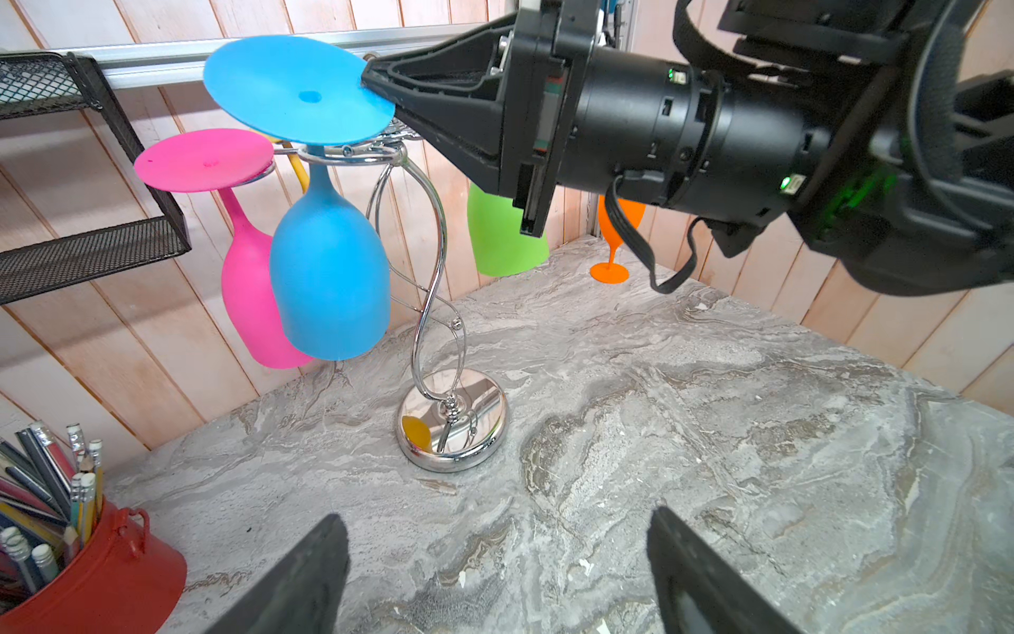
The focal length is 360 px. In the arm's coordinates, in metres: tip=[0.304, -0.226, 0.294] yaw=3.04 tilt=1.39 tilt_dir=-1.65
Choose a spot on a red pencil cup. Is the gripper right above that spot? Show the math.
Red pencil cup: pixel (118, 590)
Spot straight below the gripper: below the image
Error right in the image ≈ -0.319 m
Error up in the image ≈ 0.067 m
Image right, in the arm's axes = (cos(yaw), sin(yaw)) = (cos(3.04), sin(3.04)) = (-0.995, 0.101)
Image up, in the arm's axes = (-sin(yaw), cos(yaw)) = (-0.101, -0.995)
Move = error right × image right + error up × image up = -0.319 × (-0.995, 0.101) + 0.067 × (-0.101, -0.995) = (0.311, -0.099) m
Target = tip + move = (0.304, -0.226) + (0.311, -0.099) = (0.615, -0.325) m
Length of the move = √(0.311² + (-0.099)²) = 0.326 m
Lined up (within 0.02 m)? 0.326 ≥ 0.02, so no
